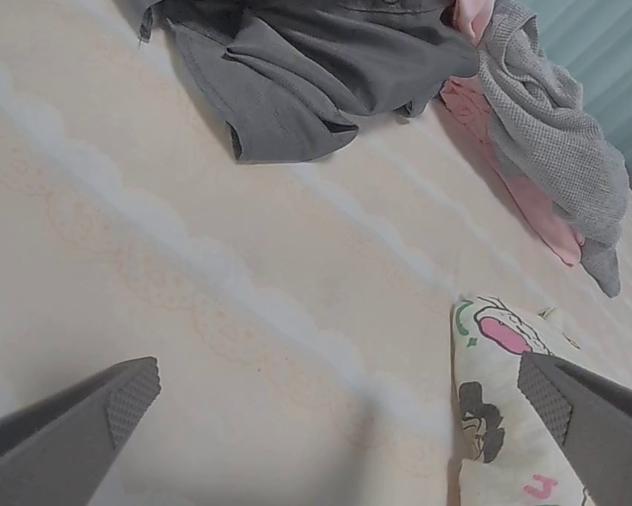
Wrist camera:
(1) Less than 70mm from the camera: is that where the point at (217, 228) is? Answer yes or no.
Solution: no
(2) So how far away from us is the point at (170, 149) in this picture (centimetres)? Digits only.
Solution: 14.5
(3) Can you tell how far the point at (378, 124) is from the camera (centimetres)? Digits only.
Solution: 26.4
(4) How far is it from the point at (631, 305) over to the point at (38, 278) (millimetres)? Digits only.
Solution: 611
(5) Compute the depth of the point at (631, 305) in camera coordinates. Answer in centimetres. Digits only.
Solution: 43.5
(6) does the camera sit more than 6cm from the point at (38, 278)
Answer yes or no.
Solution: yes
